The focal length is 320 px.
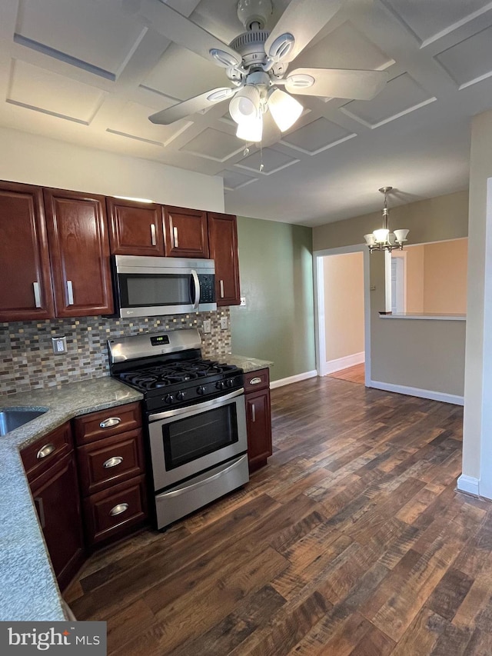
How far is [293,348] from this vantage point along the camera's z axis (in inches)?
213

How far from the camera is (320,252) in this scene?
17.9 ft

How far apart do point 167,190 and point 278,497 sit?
2641 mm

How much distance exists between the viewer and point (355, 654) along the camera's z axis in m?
1.35

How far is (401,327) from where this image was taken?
4.52 m

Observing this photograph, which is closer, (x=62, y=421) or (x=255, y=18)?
(x=255, y=18)

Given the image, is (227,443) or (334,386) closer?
(227,443)

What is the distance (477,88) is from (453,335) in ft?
9.55

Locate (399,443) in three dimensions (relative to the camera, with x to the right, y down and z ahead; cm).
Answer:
(150, 113, 317)

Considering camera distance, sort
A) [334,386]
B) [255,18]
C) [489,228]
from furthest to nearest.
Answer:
[334,386] → [489,228] → [255,18]

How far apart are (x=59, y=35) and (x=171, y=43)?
476 mm

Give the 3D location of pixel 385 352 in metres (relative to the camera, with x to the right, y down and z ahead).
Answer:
(2.05, 0.36, 4.75)

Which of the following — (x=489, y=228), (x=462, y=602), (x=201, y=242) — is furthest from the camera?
(x=201, y=242)

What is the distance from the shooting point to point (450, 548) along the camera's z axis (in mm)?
1884

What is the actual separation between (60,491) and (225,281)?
194cm

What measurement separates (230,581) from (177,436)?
2.78 feet

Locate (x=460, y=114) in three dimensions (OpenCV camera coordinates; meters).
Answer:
(1.39, -1.39, 2.11)

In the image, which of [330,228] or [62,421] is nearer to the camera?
[62,421]

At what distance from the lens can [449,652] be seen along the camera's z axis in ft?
4.43

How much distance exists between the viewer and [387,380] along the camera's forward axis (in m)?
4.77

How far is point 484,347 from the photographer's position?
223cm

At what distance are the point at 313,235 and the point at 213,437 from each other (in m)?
4.21

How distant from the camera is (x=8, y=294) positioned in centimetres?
188
